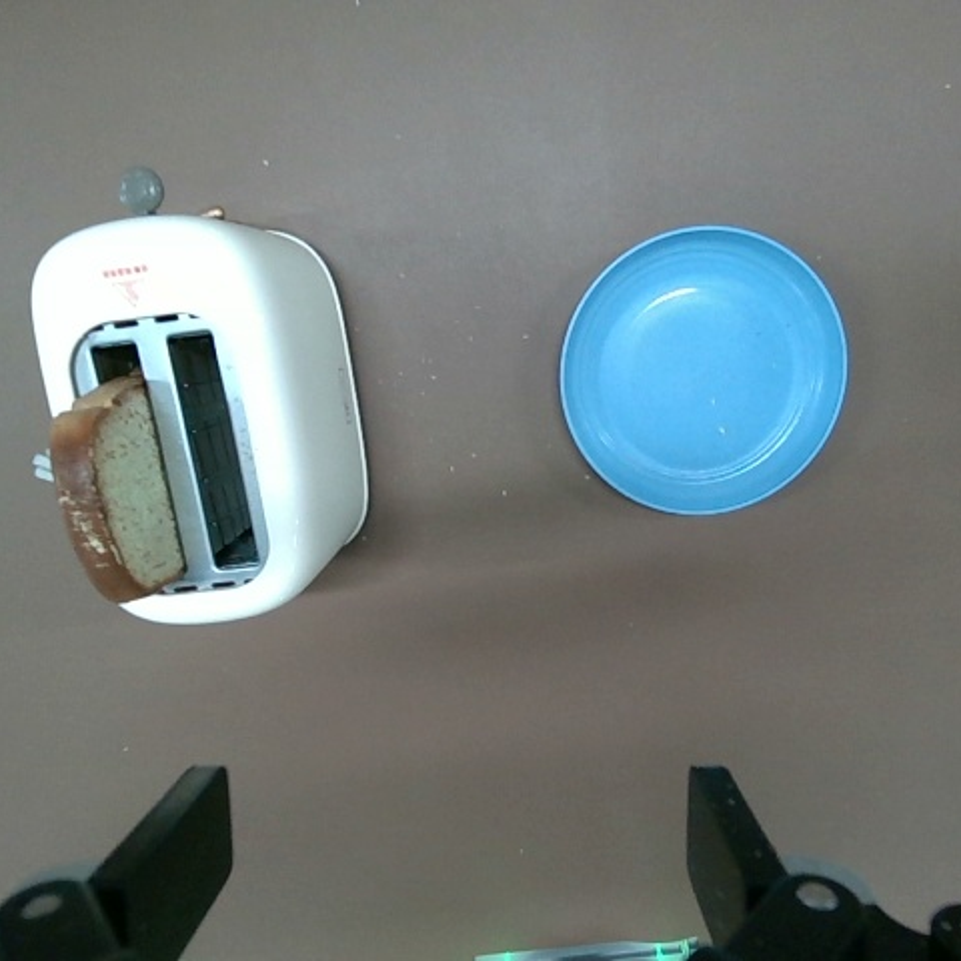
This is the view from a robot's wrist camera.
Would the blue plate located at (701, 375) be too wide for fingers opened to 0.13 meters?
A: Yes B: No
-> A: Yes
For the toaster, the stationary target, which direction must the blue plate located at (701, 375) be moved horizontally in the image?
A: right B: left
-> B: left
